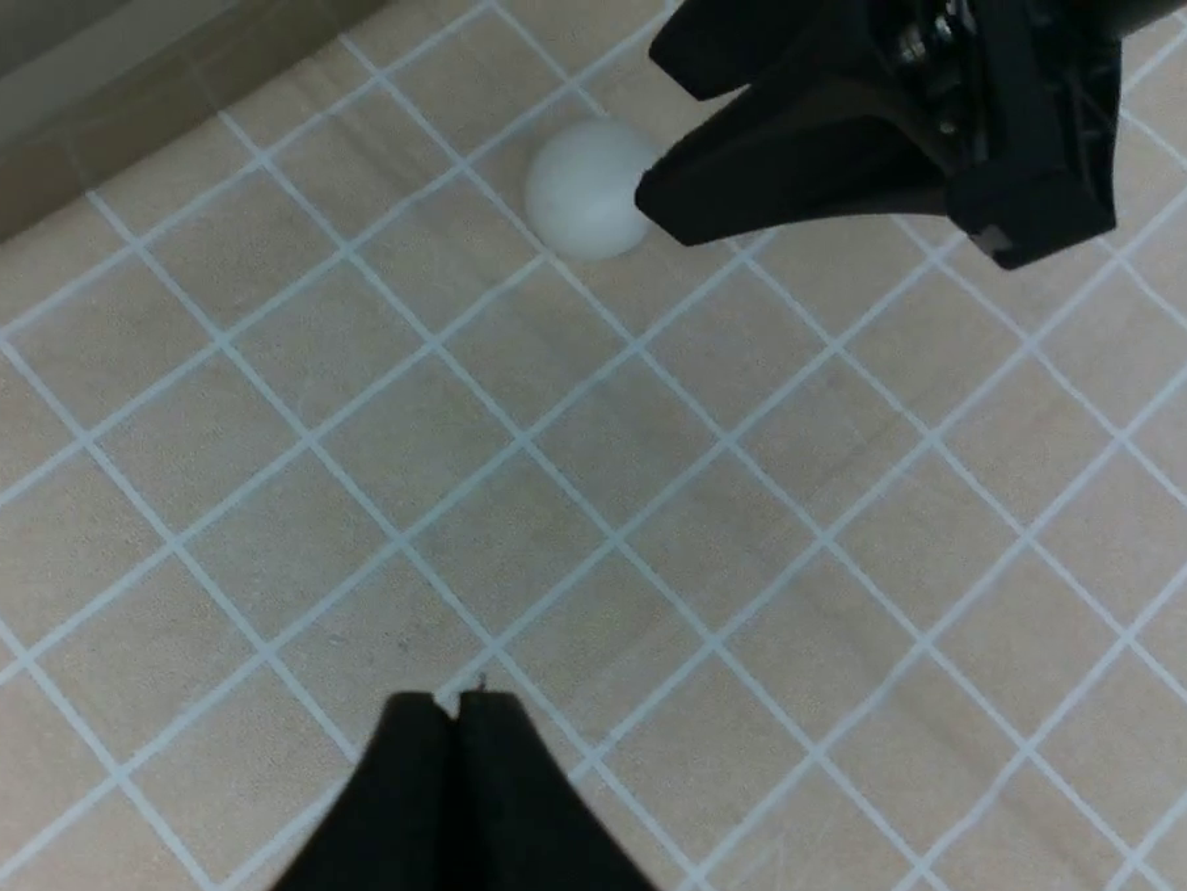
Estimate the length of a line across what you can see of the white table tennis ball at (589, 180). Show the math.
True size: about 4.0 cm
Edges: (581, 260), (597, 119)
Size in the image = sqrt((597 - 581)^2 + (260 - 119)^2) = 142 px
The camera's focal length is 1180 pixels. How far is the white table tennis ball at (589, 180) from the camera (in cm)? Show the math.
Distance from the camera = focal length * true size / size in the image = 1180 * 4.0 / 142 = 33.2 cm
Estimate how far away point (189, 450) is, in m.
0.333
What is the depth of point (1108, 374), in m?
0.374
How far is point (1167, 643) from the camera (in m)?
0.347
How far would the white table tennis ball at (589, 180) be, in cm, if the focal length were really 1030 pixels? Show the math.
Distance from the camera = focal length * true size / size in the image = 1030 * 4.0 / 142 = 29.0 cm
